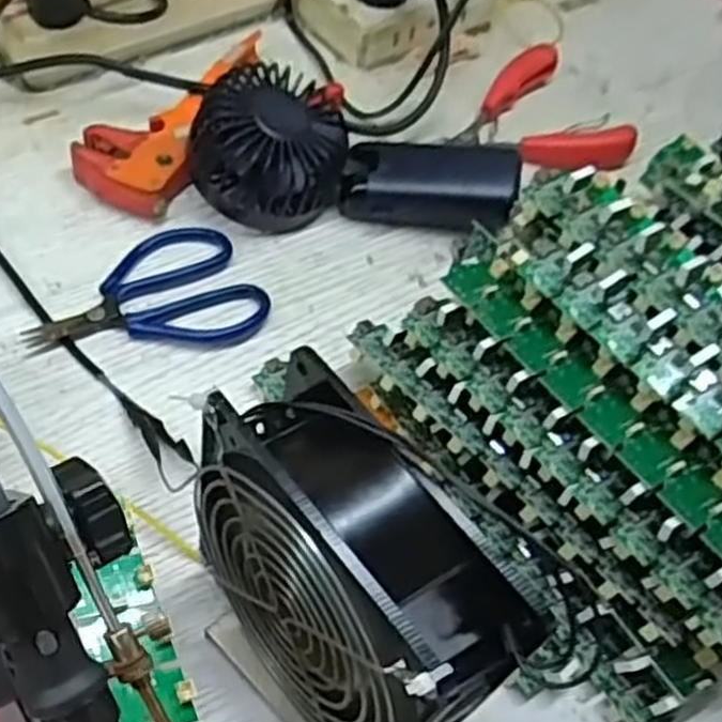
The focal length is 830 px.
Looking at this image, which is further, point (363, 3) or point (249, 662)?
point (363, 3)

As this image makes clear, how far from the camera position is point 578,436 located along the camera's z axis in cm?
37.7

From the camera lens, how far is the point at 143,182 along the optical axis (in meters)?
0.48

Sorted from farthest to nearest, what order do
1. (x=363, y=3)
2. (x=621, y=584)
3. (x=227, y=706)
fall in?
(x=363, y=3) > (x=621, y=584) > (x=227, y=706)

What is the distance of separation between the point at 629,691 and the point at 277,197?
0.977 feet

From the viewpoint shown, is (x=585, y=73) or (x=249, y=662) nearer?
(x=249, y=662)

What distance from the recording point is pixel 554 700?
34.9 centimetres

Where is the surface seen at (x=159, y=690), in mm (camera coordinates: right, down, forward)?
(-66, 109, 256)

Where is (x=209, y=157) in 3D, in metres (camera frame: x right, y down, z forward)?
(-0.085, -0.105, 0.474)

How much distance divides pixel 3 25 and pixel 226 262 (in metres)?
0.22

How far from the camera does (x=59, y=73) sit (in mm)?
553

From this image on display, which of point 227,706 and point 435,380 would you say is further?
point 435,380

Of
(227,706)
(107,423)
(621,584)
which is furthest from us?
(107,423)

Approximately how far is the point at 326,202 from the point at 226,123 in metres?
0.07

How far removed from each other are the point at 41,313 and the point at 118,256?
57 mm

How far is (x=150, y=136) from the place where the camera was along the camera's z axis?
51.0 centimetres

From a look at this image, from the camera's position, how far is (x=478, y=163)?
1.686 ft

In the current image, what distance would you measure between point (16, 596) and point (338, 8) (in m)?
0.50

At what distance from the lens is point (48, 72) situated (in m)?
0.55

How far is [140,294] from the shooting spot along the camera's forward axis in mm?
456

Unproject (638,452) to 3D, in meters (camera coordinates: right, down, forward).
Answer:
(0.107, 0.041, 0.370)

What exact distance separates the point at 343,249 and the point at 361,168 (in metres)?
0.04

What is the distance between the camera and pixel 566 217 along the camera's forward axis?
41.6 centimetres
